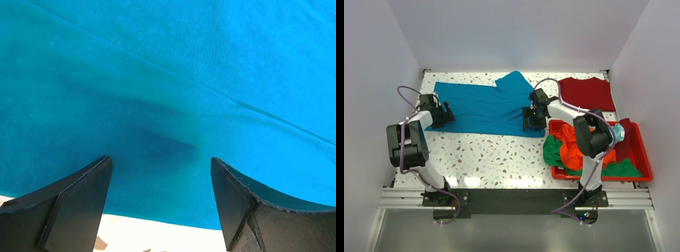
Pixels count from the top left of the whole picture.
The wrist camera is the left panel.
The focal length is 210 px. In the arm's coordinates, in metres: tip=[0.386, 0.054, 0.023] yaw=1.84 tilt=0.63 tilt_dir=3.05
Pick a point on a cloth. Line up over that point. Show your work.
Cloth: at (184, 79)
Going straight down, the gripper lands at: (156, 155)
Offset right in the image ~ 0.020 m
Offset up in the image ~ 0.059 m
Image right, in the arm's axes = (cos(yaw), sin(yaw)) = (cos(1.84), sin(1.84)) = (-0.266, 0.964)
Image up, in the arm's axes = (-sin(yaw), cos(yaw)) = (-0.964, -0.266)
Move = offset right * image right + offset up * image up = 0.020 * (-0.266, 0.964) + 0.059 * (-0.964, -0.266) = (-0.062, 0.004) m
Goal = tip + move = (0.386, 0.054) + (-0.062, 0.004) = (0.324, 0.058) m
Length of the move = sqrt((-0.062)**2 + 0.004**2) = 0.062 m
Already lined up (within 0.02 m)? 0.062 >= 0.02, so no
